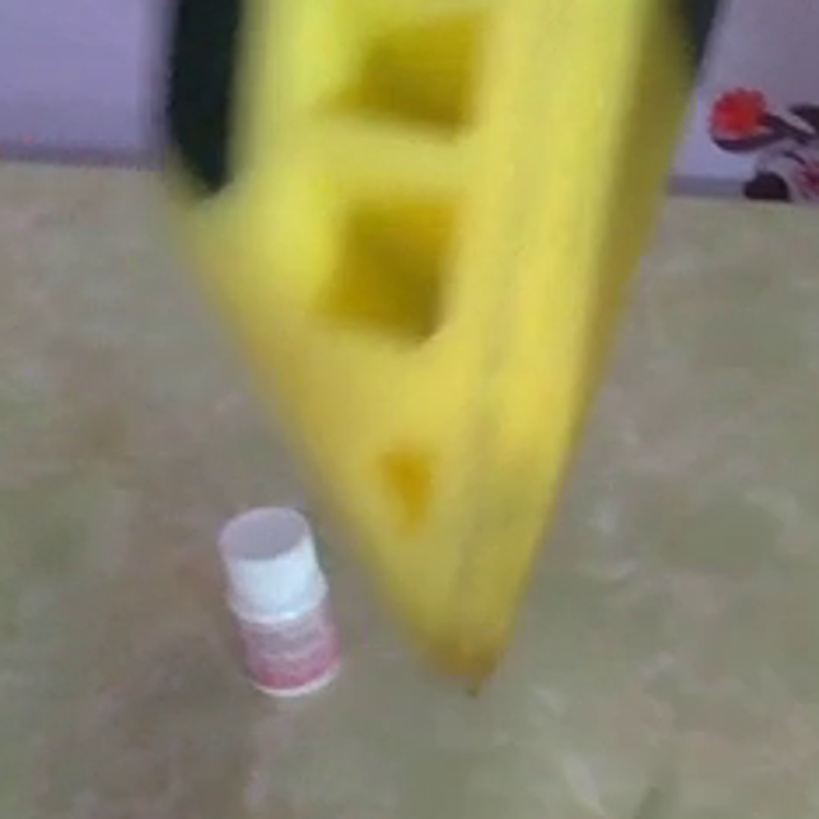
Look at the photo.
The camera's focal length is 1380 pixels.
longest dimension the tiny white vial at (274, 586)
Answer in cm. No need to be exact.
About 6 cm, I think.
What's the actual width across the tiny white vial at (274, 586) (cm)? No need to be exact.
Just about 3 cm.
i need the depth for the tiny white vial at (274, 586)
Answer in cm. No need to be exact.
About 38 cm from the camera.
